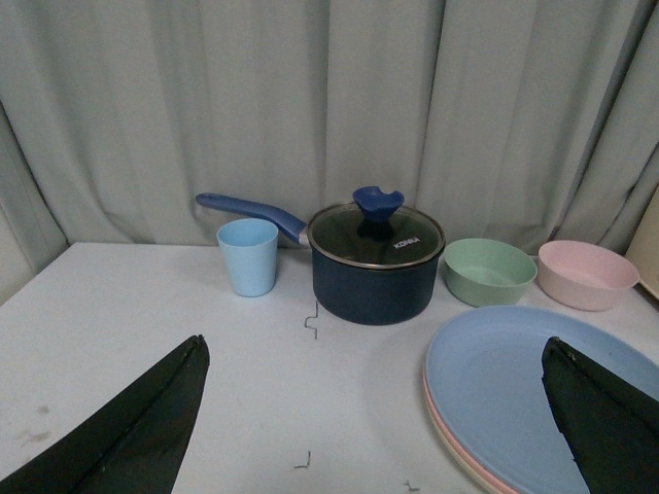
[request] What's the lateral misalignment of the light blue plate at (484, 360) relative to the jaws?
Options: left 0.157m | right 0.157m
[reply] right 0.157m
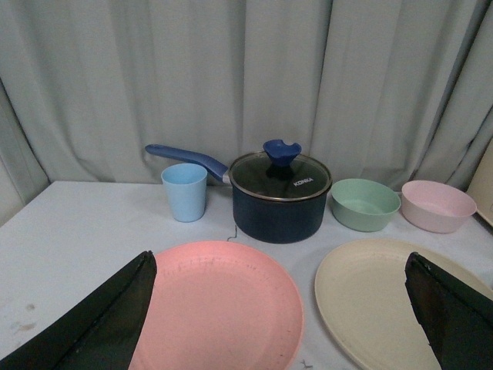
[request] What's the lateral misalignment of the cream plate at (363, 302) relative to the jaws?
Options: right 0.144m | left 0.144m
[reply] right 0.144m
